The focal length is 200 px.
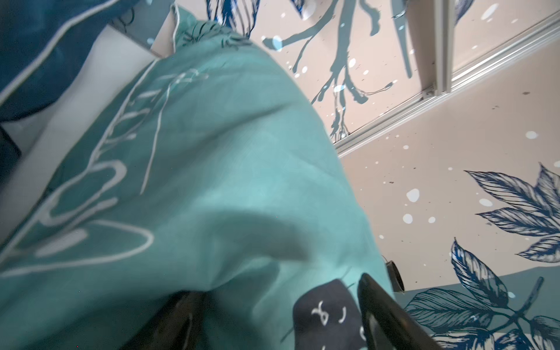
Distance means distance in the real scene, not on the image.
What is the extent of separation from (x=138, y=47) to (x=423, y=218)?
2.242 feet

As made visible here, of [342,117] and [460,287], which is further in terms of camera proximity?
[342,117]

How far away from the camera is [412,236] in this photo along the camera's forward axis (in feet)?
1.677

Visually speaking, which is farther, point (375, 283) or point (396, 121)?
point (396, 121)

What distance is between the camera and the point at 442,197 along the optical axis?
49.1cm

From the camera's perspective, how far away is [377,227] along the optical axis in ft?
1.865

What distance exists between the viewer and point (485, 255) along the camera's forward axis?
1.380 feet

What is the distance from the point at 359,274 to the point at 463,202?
52.2 cm

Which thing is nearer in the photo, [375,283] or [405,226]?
[375,283]

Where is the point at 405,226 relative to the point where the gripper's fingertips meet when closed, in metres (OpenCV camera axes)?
(0.342, 0.087, 0.431)

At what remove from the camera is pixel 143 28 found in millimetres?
311

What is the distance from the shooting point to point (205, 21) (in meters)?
0.324

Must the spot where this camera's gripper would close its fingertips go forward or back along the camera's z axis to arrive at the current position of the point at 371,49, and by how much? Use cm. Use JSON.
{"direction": "forward", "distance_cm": 34.2}

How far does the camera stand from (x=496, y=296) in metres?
0.397

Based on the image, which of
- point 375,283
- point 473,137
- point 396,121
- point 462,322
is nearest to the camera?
point 375,283

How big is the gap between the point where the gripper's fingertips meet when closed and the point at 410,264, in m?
0.552

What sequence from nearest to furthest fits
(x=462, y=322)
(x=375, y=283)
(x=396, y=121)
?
1. (x=375, y=283)
2. (x=462, y=322)
3. (x=396, y=121)

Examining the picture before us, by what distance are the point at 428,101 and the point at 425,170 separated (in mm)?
188

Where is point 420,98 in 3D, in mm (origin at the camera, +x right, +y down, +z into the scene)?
(411, -198, 565)

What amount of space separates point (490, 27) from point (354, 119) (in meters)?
0.332

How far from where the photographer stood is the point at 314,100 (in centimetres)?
52.8

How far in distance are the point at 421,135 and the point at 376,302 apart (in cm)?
62.5

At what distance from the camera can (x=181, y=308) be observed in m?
0.075

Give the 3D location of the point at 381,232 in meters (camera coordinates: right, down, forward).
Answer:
(0.295, 0.161, 0.560)

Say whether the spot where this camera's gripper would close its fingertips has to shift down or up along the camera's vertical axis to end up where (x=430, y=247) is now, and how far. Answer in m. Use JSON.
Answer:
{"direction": "down", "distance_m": 0.124}

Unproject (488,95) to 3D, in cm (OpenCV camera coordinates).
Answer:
(52.6, -18.0, 48.9)

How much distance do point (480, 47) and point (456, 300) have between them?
0.561 metres
